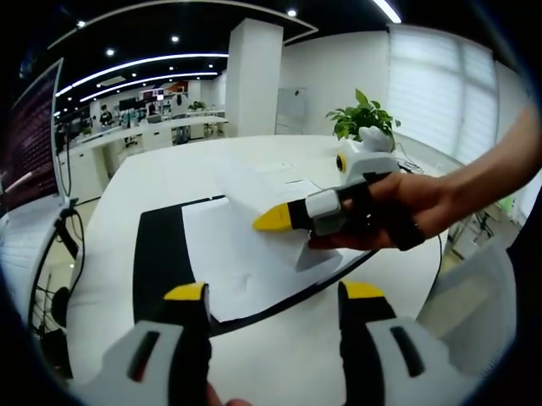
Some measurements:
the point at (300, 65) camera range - 277.1 cm.
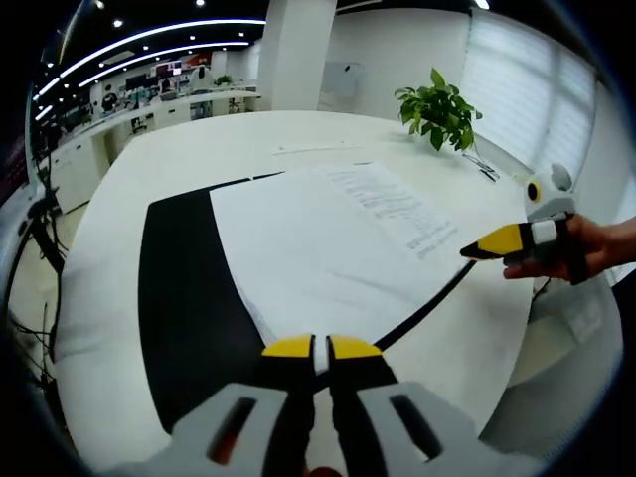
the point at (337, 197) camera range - 31.5 cm.
